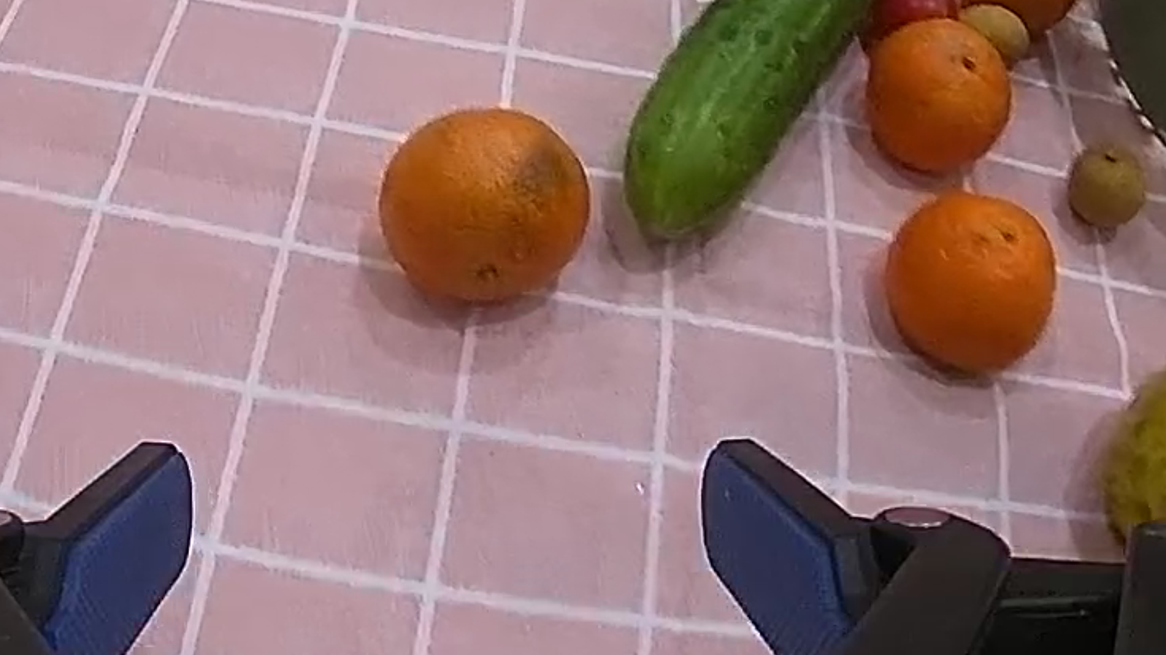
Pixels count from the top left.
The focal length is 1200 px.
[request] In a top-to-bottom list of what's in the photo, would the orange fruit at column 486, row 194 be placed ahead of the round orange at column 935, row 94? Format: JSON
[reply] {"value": "no"}
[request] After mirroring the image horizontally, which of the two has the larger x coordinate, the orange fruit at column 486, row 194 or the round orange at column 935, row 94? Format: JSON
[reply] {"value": "the orange fruit"}
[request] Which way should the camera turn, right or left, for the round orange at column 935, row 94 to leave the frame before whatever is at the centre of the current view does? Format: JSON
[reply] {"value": "left"}
